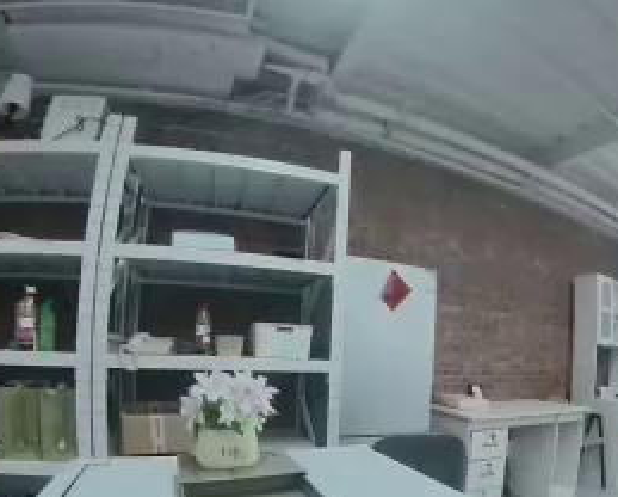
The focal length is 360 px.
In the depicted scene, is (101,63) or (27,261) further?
(101,63)

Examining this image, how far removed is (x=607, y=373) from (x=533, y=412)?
1508 millimetres

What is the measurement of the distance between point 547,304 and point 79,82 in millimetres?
3839

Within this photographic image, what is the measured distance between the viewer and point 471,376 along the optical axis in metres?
2.420

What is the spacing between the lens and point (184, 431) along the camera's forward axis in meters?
1.271

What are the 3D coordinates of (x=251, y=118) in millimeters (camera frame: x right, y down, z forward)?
(-374, -854, 2429)

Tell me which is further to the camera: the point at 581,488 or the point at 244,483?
the point at 581,488

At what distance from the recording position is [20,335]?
1218 mm

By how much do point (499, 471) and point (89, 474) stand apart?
2139 millimetres

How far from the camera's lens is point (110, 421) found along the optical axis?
1.634 m

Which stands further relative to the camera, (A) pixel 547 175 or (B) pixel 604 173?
(B) pixel 604 173

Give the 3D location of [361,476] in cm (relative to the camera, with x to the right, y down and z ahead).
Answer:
(11.2, 50.9, 69.3)

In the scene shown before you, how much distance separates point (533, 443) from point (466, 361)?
31.27 inches

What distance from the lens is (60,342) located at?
1753mm

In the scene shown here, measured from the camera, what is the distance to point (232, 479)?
54.9 cm

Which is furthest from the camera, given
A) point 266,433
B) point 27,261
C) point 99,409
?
point 266,433

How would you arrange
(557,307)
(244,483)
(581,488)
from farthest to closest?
1. (557,307)
2. (581,488)
3. (244,483)

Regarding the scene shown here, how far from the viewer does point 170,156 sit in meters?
1.533

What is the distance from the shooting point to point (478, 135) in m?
2.885

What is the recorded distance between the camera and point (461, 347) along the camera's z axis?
245.0cm

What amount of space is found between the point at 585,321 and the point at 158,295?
3.457 meters

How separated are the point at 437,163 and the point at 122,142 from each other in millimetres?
2045

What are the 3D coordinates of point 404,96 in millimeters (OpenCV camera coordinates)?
(654, -1115, 2594)
